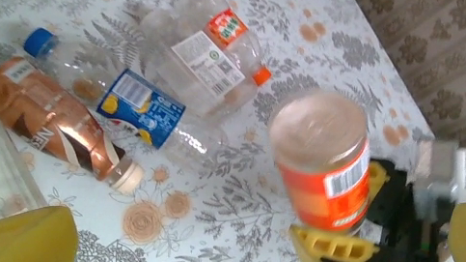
1. the orange bottle seen at (321, 166) broader than 8 cm
Write 1 for yes and 0 for no.
0
2. Distance of the orange bottle seen at (321, 166) from the lens in cm? Leave out the unit.
20.5
